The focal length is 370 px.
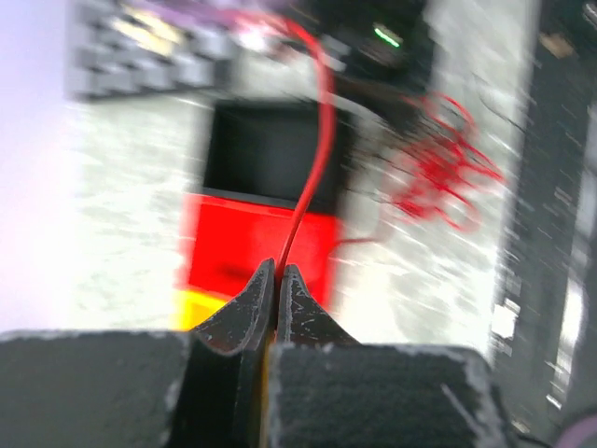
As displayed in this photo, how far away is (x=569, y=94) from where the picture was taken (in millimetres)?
359

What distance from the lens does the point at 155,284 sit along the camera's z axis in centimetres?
57.7

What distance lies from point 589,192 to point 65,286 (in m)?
0.787

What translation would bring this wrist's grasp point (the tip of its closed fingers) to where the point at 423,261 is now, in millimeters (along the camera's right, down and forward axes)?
(150, 23, 269)

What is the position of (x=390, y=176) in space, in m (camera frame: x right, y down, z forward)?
(0.110, -0.058, 0.431)

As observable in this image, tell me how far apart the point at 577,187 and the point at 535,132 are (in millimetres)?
68

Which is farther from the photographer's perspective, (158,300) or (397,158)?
(158,300)

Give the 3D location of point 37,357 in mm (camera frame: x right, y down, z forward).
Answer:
(-24, 12, 33)

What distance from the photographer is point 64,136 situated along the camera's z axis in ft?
2.134

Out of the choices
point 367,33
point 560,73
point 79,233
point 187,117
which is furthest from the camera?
point 79,233

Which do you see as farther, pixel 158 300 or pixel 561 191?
pixel 158 300

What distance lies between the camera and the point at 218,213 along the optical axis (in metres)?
0.497

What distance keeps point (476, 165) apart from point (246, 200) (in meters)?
0.256

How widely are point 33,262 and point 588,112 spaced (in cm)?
81.3

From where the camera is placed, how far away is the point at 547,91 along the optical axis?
14.44 inches

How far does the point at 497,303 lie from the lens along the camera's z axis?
0.389 meters

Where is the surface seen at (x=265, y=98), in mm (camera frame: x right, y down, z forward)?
(-43, -173, 493)

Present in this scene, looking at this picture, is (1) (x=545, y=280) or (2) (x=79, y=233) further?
(2) (x=79, y=233)

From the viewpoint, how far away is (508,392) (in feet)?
1.264

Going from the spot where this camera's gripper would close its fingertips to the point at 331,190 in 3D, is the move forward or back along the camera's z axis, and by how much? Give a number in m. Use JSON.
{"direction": "forward", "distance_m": 0.271}

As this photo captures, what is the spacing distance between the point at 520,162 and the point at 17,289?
765 millimetres

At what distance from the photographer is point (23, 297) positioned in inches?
24.45

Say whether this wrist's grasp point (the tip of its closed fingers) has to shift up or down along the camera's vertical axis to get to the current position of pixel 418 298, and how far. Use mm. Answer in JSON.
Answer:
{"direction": "down", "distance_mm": 65}

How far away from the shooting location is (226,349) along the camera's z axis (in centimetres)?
6.6

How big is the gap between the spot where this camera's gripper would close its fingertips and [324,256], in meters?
0.284

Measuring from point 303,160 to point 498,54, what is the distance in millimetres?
244

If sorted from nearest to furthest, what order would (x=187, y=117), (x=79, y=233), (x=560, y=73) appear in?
(x=560, y=73) < (x=187, y=117) < (x=79, y=233)
